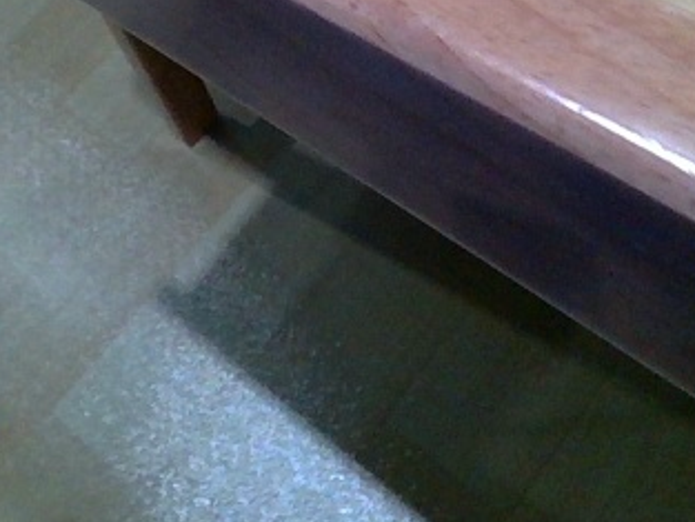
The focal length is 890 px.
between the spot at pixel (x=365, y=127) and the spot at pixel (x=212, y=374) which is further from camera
The spot at pixel (x=212, y=374)
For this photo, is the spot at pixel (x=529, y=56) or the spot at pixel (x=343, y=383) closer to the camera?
The spot at pixel (x=529, y=56)
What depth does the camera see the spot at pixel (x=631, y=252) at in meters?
Around 0.099 m
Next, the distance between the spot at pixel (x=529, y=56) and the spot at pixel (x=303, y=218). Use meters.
Around 0.852 m
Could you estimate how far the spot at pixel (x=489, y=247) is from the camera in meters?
Around 0.119 m
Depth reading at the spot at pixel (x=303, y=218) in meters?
Around 0.941 m
